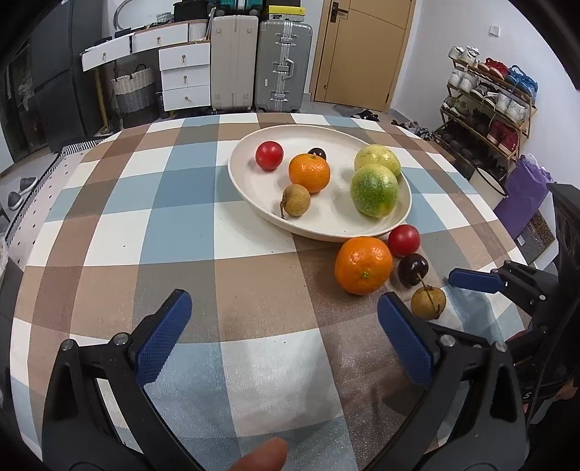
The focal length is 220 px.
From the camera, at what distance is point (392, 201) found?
0.18 m

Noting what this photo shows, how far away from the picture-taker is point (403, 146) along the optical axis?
366 mm

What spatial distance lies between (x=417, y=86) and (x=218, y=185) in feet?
8.38

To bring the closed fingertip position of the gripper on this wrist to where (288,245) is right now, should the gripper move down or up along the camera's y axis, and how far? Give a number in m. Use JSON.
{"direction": "up", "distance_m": 0.020}

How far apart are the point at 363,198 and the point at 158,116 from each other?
1829 mm

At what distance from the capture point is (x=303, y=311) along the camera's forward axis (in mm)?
148

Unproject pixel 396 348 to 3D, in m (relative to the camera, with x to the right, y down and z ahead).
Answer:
(0.050, 0.054, 0.080)

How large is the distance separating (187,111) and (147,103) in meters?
0.34

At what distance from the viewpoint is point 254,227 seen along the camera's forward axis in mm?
195

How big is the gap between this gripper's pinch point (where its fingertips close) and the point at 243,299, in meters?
0.04

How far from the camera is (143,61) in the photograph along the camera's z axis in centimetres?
123.8

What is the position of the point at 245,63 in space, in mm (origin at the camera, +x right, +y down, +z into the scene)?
(-261, -1106, 1194)

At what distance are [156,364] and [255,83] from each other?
1.68m

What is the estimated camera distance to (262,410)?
9.9 centimetres

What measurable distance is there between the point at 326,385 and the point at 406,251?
4.94 inches

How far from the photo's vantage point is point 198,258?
0.17 meters

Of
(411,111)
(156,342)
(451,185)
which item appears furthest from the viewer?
(411,111)

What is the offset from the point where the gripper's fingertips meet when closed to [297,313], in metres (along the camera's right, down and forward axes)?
(0.010, 0.025, 0.016)

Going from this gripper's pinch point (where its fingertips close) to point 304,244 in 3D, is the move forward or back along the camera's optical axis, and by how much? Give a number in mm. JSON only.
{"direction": "forward", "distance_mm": 57}

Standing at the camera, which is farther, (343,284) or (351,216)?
(351,216)

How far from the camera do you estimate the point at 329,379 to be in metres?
0.12

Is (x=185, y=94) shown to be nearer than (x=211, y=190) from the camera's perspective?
No

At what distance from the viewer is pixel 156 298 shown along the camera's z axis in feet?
0.46

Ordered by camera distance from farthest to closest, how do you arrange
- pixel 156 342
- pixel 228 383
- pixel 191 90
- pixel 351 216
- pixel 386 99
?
pixel 386 99 → pixel 191 90 → pixel 351 216 → pixel 228 383 → pixel 156 342

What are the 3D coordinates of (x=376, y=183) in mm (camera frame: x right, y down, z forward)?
(81, -39, 182)

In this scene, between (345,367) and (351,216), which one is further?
(351,216)

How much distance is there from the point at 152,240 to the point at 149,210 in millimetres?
41
